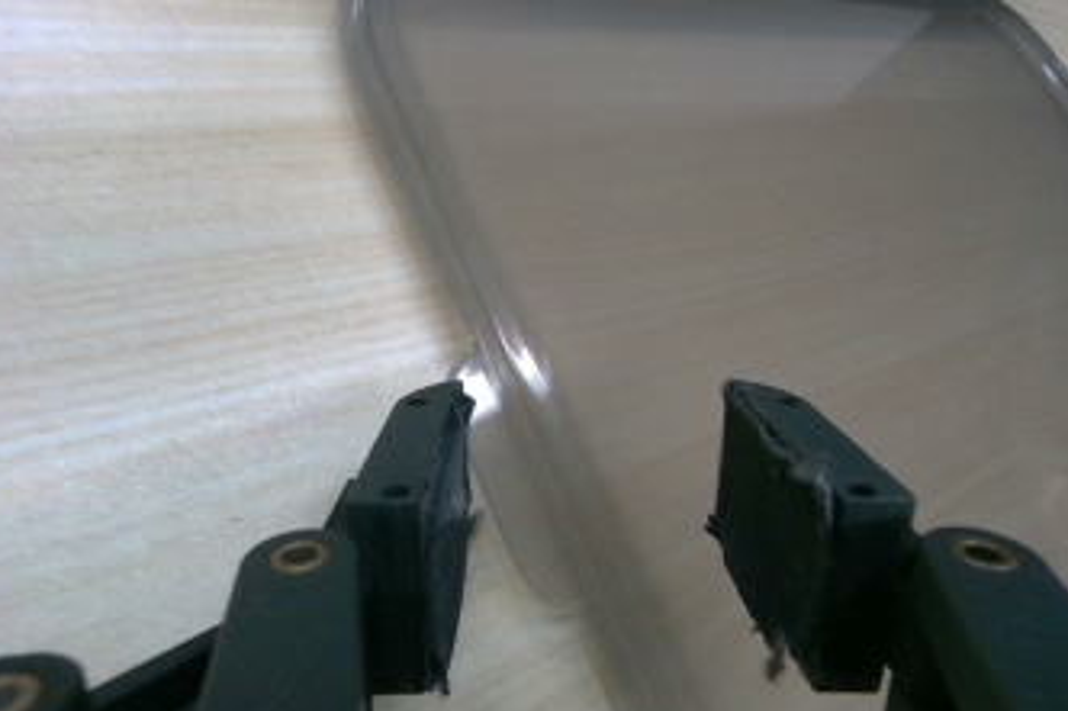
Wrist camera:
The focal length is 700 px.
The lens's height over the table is 10.6 centimetres.
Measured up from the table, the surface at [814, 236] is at 0.0 centimetres.
